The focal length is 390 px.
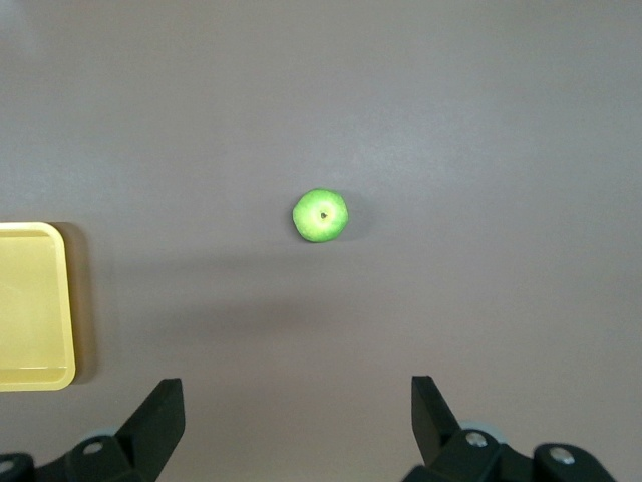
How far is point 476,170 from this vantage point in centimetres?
58.0

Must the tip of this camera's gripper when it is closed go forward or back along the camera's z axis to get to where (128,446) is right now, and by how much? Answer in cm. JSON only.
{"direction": "back", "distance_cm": 5.2}

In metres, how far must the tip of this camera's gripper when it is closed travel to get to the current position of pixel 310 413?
0.51

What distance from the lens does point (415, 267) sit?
59.9cm

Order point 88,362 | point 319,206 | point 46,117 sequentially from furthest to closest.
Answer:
point 88,362 > point 46,117 > point 319,206

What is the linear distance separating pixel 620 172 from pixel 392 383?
0.47 metres

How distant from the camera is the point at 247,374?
624 millimetres

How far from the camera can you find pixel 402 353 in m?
0.61

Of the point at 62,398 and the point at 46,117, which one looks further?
the point at 62,398

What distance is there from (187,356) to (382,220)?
0.38 m

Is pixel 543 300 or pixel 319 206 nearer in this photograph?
pixel 319 206

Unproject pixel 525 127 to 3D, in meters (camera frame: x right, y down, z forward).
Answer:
(0.299, -0.171, 0.571)

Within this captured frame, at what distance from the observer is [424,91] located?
56.9 cm

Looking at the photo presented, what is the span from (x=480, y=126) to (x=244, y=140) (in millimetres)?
353

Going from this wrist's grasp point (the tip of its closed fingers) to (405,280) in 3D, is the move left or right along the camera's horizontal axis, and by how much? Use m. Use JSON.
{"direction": "right", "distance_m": 0.138}

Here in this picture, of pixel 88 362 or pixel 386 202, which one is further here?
pixel 88 362

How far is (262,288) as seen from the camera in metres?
0.61

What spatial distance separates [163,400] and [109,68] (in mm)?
606

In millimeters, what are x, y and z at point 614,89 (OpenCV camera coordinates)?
(425, -223, 561)

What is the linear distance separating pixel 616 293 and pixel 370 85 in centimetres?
49.4

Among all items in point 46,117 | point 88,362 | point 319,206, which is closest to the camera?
point 319,206

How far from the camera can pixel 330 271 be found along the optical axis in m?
0.60

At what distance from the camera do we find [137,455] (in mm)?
114

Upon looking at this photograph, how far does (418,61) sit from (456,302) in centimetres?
36.6

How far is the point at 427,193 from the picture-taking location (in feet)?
1.92

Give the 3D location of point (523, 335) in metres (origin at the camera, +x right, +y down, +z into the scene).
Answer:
(0.314, 0.147, 0.606)

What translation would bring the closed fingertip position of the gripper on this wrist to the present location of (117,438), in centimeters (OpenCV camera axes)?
(-5.0, -0.2, -5.1)
